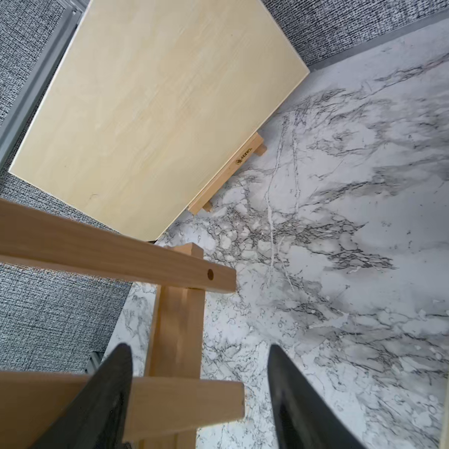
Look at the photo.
Is the board near 174,75 positioned to the left or right of the gripper in this frame? Tell me briefly.
Left, as far as I can tell.
From the hand camera, give the board near 174,75's vertical offset from the gripper centerline. (in mm) Answer in a sentence.
Nudge it 98 mm up.
